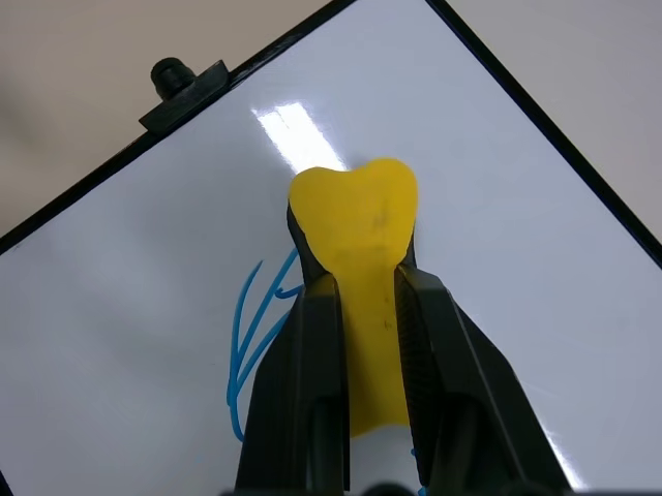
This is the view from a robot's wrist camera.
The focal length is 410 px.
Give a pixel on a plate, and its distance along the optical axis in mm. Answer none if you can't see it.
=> none
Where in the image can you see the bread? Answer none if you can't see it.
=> none
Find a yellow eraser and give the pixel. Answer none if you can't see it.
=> (x=357, y=221)
